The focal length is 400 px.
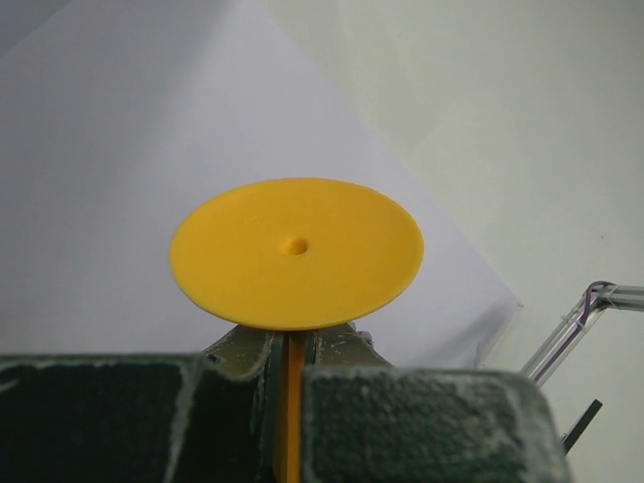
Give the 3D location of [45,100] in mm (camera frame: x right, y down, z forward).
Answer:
(-459, -241, 650)

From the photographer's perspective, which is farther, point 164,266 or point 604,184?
point 604,184

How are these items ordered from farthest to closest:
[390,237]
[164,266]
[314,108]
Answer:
[314,108]
[164,266]
[390,237]

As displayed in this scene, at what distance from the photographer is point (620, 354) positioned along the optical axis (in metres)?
0.884

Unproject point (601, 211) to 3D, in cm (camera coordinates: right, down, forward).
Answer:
(63.5, -7.3, 88.3)

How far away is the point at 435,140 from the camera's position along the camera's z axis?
808 mm

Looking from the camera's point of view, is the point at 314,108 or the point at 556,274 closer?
the point at 314,108

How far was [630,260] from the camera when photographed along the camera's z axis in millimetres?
892

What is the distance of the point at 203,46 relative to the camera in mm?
696

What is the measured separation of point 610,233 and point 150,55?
1023 mm

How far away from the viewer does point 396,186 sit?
0.762m

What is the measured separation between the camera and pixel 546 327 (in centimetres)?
84.1

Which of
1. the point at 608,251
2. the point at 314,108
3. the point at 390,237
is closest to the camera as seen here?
the point at 390,237

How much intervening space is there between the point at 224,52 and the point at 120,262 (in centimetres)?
40.9

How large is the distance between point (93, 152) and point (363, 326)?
22.06 inches

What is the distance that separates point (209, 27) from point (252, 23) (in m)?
0.076

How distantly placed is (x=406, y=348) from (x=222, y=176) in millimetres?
464

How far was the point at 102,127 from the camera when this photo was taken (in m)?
0.660

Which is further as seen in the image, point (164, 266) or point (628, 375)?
point (628, 375)

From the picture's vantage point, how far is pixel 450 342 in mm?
776

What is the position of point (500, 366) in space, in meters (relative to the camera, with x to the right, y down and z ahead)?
(0.374, 0.255, 0.814)

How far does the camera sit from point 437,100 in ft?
2.672

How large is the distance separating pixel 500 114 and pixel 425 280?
0.403 metres
